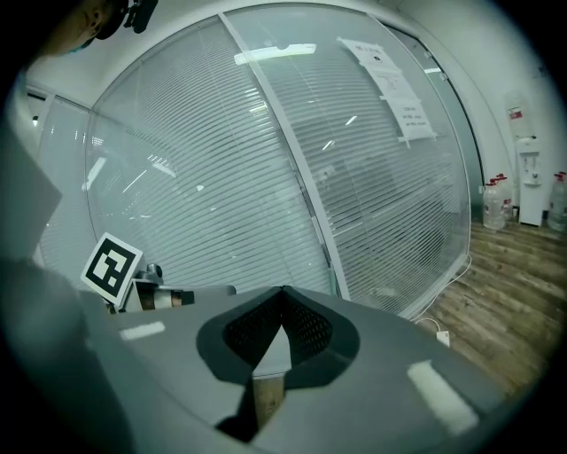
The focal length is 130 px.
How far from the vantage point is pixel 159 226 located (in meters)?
0.434

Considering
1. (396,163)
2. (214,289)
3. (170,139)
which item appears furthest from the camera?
(396,163)

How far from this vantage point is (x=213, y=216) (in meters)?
0.451

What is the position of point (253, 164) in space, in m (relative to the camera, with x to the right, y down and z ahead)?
(-0.100, -0.194, 0.439)

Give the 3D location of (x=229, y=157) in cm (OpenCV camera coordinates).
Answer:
(-18.9, -22.2, 42.9)

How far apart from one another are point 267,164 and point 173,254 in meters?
0.519

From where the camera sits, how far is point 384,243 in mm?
499

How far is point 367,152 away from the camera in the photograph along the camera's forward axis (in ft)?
1.449

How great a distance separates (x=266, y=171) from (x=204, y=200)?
0.809 ft

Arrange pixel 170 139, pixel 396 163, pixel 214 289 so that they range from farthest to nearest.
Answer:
1. pixel 396 163
2. pixel 170 139
3. pixel 214 289

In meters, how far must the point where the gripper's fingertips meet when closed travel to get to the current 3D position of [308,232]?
0.393

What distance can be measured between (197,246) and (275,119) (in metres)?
0.557

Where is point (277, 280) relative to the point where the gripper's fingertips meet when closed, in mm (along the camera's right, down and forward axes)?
(-12, 185, 395)

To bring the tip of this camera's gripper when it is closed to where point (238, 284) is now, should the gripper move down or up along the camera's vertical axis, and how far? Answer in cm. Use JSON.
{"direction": "down", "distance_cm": 20.1}

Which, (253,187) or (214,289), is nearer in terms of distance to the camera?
(214,289)

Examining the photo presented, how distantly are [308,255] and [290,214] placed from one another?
176 mm

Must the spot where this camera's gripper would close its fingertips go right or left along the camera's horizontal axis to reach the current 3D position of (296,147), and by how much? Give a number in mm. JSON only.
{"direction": "right", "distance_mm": 52}

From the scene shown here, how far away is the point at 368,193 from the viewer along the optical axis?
46.6 centimetres

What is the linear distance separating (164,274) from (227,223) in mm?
404

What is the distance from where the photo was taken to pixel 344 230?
0.481 m

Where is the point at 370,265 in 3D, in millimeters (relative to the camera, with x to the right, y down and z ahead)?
(387, 198, 510)

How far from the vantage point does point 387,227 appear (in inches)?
19.26

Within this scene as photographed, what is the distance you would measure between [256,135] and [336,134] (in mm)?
293

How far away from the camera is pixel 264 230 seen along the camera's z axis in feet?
1.549

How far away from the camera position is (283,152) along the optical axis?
43.9 centimetres

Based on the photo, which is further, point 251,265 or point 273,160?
point 251,265
